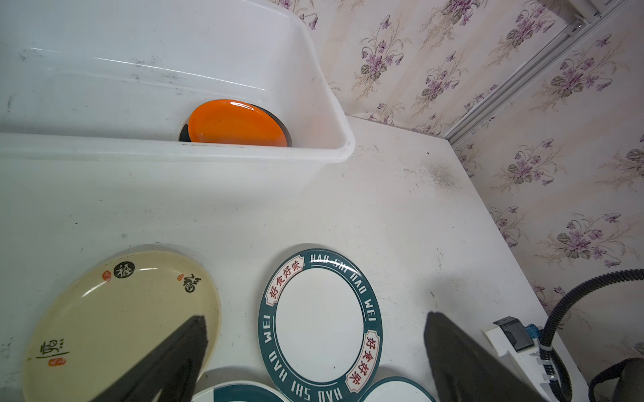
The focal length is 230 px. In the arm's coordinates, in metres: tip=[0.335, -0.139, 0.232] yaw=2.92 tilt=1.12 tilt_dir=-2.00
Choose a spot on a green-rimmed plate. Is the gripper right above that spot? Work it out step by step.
Green-rimmed plate: pixel (320, 323)
Spot straight below the gripper: (244, 352)
Error right in the image: about 0.097 m
Error up in the image: about 0.033 m
Image right, in the arm's axes = (cos(yaw), sin(yaw)) = (cos(2.92), sin(2.92)) = (-0.976, 0.220)
Image up, in the arm's axes = (-sin(yaw), cos(yaw)) = (-0.220, -0.976)
Move = error right * image right + error up * image up = 0.097 * (-0.976, 0.220) + 0.033 * (-0.220, -0.976) = (-0.102, -0.011) m
Target = tip + move = (0.335, -0.139) + (-0.102, -0.011) = (0.233, -0.150) m
Distance to move = sqrt((-0.102)^2 + (-0.011)^2) = 0.103 m
Lined up (within 0.02 m)? 0.103 >= 0.02, so no
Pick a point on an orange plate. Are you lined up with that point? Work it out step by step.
Orange plate: pixel (226, 120)
Spot straight below the gripper: (244, 352)
Error right in the image: about -0.088 m
Error up in the image: about 0.306 m
Image right, in the arm's axes = (cos(yaw), sin(yaw)) = (cos(2.92), sin(2.92)) = (-0.976, 0.220)
Image up, in the arm's axes = (-sin(yaw), cos(yaw)) = (-0.220, -0.976)
Move = error right * image right + error up * image up = -0.088 * (-0.976, 0.220) + 0.306 * (-0.220, -0.976) = (0.019, -0.318) m
Target = tip + move = (0.335, -0.139) + (0.019, -0.318) = (0.354, -0.457) m
Distance to move = sqrt(0.019^2 + (-0.318)^2) = 0.319 m
Lined up (within 0.02 m)? 0.319 >= 0.02, so no
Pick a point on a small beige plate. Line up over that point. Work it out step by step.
Small beige plate: pixel (121, 309)
Spot straight below the gripper: (244, 352)
Error right in the image: about -0.130 m
Error up in the image: about 0.033 m
Image right, in the arm's axes = (cos(yaw), sin(yaw)) = (cos(2.92), sin(2.92)) = (-0.976, 0.220)
Image up, in the arm's axes = (-sin(yaw), cos(yaw)) = (-0.220, -0.976)
Move = error right * image right + error up * image up = -0.130 * (-0.976, 0.220) + 0.033 * (-0.220, -0.976) = (0.120, -0.061) m
Target = tip + move = (0.335, -0.139) + (0.120, -0.061) = (0.455, -0.200) m
Distance to move = sqrt(0.120^2 + (-0.061)^2) = 0.135 m
Lined up already (within 0.02 m)? 0.135 >= 0.02, so no
